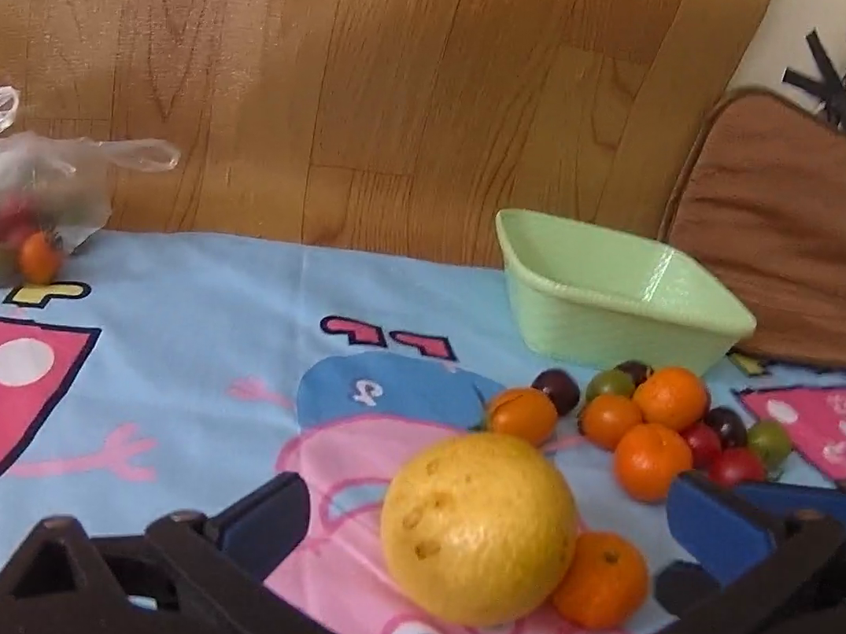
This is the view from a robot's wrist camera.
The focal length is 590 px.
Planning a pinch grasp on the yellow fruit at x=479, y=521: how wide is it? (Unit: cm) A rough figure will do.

6

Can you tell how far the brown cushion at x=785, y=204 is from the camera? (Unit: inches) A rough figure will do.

22

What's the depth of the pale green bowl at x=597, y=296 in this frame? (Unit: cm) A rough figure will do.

32

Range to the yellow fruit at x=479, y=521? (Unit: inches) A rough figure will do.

6

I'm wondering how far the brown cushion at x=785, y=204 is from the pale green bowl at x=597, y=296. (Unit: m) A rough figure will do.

0.36

